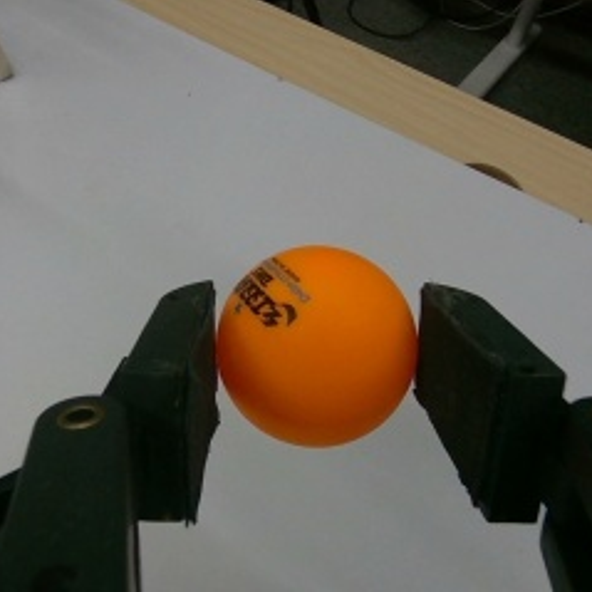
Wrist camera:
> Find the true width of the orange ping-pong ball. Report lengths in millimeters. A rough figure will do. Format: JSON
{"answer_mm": 34}
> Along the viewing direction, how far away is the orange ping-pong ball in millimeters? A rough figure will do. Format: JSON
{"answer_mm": 82}
